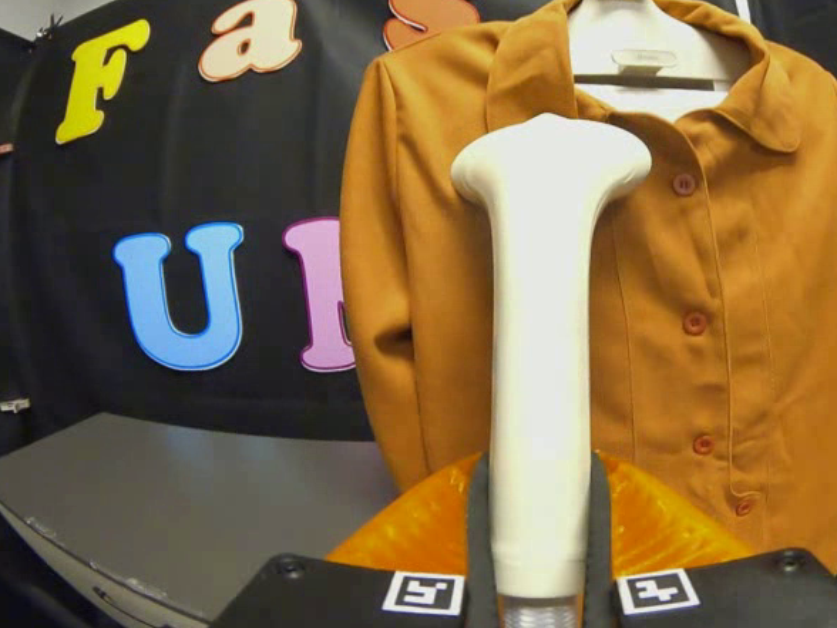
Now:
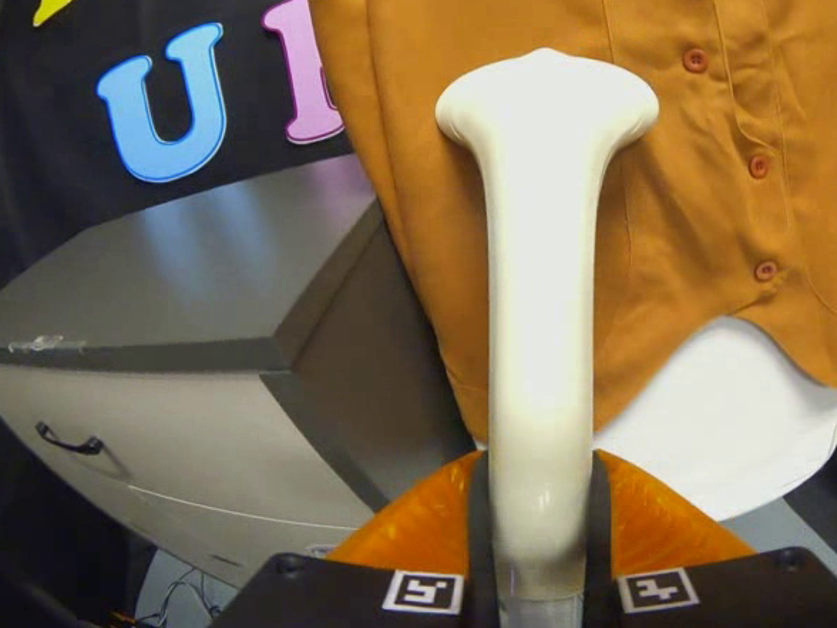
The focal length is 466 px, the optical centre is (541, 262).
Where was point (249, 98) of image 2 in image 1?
[266, 318]
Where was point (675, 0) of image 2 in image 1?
[704, 385]
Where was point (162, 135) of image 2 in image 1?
[178, 325]
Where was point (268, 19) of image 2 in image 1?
[289, 236]
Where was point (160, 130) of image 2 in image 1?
[175, 319]
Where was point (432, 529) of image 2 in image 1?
on the gripper
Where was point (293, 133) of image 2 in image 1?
[309, 360]
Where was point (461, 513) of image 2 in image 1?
on the gripper
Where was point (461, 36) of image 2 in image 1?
hidden
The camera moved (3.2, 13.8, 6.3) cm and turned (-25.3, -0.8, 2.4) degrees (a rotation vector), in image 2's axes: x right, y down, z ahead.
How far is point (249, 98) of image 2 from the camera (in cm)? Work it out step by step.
In image 1: (266, 318)
Lens distortion: too large to triangulate
Estimated depth ≈ 67.9 cm
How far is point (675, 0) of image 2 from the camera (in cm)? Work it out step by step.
In image 1: (704, 385)
Lens distortion: too large to triangulate
Estimated depth ≈ 22.9 cm
